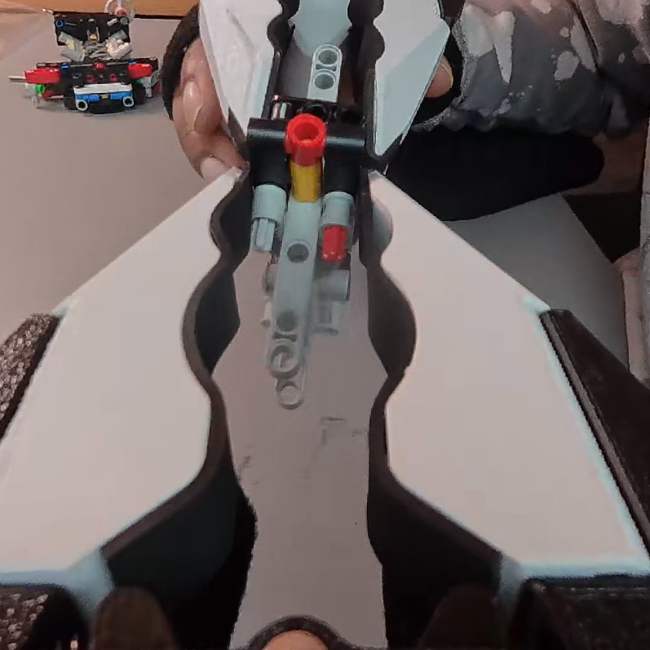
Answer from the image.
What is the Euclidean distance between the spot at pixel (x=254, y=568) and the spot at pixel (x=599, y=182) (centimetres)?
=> 35.3 cm.
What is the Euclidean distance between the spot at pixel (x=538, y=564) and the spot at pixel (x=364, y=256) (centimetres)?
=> 7.4 cm.
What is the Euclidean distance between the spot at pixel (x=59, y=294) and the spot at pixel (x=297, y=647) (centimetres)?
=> 28.1 cm.
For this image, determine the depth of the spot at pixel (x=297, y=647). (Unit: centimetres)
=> 5.8 cm.
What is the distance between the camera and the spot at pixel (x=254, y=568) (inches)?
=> 8.4 in.
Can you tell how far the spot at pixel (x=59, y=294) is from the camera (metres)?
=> 0.307 m.
